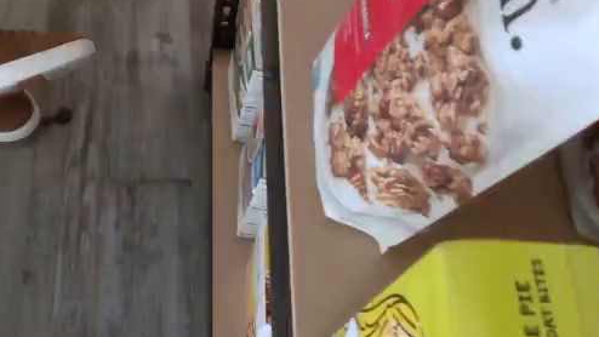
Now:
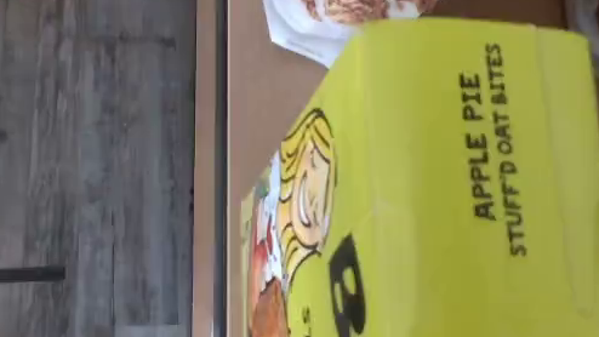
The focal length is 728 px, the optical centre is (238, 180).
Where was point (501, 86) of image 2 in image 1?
[545, 290]
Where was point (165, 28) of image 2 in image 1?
[182, 170]
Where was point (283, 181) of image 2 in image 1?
out of view
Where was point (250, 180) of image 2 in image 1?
[317, 336]
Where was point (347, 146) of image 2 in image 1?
[434, 330]
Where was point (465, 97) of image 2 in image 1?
[520, 298]
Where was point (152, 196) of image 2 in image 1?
[170, 332]
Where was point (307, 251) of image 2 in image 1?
out of view
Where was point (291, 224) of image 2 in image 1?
out of view
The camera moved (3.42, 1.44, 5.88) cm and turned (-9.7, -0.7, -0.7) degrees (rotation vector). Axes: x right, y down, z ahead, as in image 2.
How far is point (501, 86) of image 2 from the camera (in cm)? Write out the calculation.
Same point in image 1: (545, 290)
Lens distortion: small
Corrected for the turn = (545, 290) rotated by (9.7, 0.7, 0.7) degrees = (551, 170)
Shift in y = 170 − 86 = 84 px
Pixels from centre = 170 − 180 = -10 px
Depth = (focal length × move down − pixels from centre × move ahead) / shift = (728 × 1.44 − (-10) × 5.88) / 84 = (1048.32 − (-58.8)) / 84 = 1107.12 / 84 = 13.2 cm
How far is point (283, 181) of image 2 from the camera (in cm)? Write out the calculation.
Same point in image 1: out of view, so can't triangulate
Depth ≈ 20.8 cm
